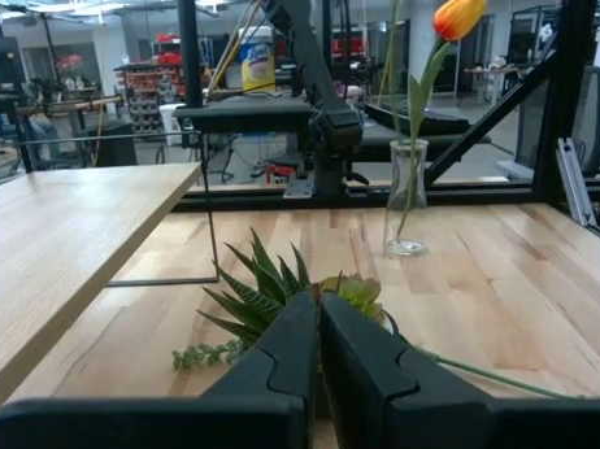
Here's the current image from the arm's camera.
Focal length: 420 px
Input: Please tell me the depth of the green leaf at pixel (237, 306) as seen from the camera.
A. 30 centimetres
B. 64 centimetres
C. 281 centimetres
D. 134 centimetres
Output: A
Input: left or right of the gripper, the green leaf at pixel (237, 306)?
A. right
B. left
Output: B
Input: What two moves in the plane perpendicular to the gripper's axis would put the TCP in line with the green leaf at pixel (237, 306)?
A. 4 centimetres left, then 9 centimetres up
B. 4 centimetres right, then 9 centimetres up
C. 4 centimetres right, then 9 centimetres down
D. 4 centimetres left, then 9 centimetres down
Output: D
